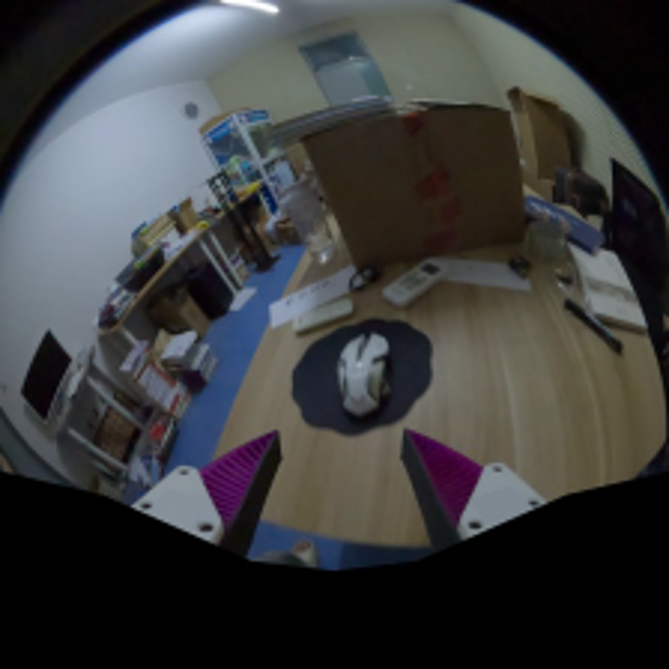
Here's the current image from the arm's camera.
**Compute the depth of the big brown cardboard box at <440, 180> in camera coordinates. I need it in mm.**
Approx. 391 mm

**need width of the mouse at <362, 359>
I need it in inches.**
Approx. 2.4 in

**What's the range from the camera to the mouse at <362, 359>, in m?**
Approx. 0.339 m

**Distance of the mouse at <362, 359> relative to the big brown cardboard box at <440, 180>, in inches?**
Approx. 14.1 in

